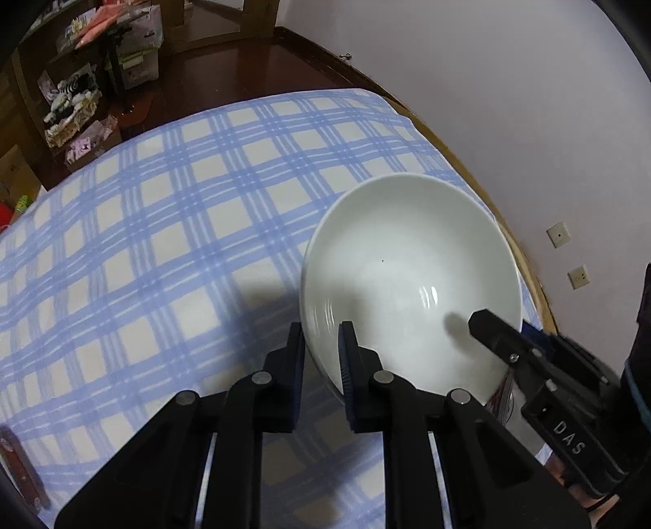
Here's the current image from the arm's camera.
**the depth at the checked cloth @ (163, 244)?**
Approximately 16.0 cm

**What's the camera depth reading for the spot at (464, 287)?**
Approximately 15.0 cm

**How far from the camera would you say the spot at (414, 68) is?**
Approximately 79.0 cm

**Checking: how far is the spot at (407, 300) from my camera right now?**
Approximately 15.5 cm

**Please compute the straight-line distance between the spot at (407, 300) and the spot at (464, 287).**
Approximately 4.3 cm

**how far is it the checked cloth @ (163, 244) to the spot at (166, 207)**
Approximately 3.3 cm

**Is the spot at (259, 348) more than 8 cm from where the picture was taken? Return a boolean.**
True

